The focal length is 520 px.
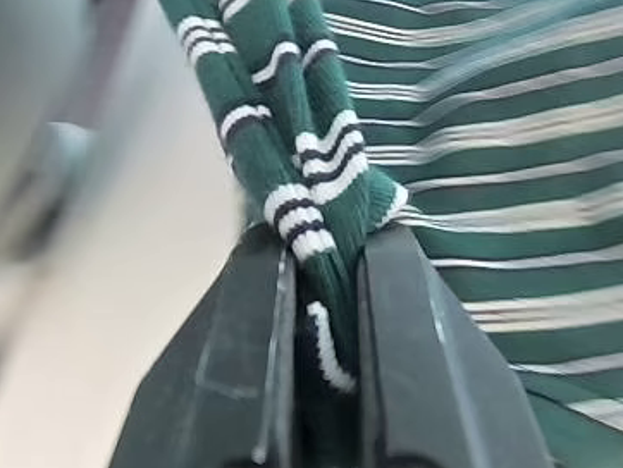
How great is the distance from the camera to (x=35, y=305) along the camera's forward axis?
0.745 ft

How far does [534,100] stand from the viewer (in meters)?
0.21

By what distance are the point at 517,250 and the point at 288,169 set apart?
132 mm

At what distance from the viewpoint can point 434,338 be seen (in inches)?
2.41

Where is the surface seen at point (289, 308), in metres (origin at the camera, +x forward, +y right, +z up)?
(0.065, -0.003, -0.009)

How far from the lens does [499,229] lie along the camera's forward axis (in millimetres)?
190

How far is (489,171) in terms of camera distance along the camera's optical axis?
20.4cm

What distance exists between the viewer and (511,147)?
0.677 feet

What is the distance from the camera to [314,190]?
0.250 feet

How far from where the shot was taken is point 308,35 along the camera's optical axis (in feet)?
0.30

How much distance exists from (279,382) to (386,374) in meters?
0.01

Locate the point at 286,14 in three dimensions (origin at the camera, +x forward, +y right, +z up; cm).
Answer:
(9.1, -0.4, 3.9)

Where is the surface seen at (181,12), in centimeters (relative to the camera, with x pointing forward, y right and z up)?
(9.2, -2.3, 4.0)

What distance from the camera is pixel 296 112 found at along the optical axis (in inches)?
3.23
